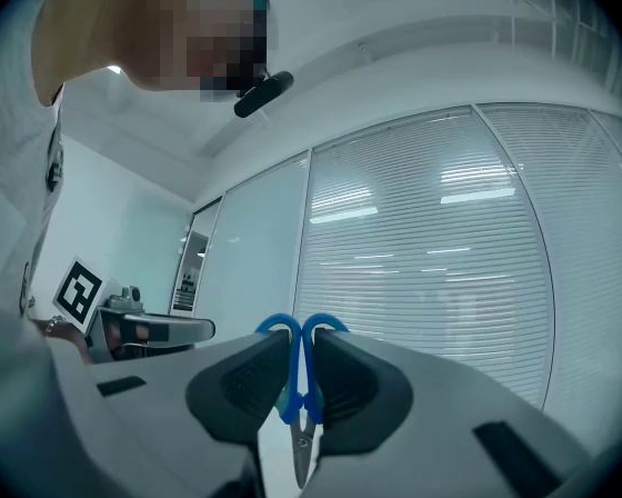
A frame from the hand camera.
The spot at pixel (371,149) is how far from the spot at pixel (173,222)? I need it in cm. 227.6
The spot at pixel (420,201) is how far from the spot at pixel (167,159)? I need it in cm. 279.1
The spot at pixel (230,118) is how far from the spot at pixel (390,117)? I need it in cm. 184.6
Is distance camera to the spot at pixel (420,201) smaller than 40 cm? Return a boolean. false
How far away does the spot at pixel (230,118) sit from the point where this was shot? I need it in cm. 160.6
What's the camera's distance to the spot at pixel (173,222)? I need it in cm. 173.1
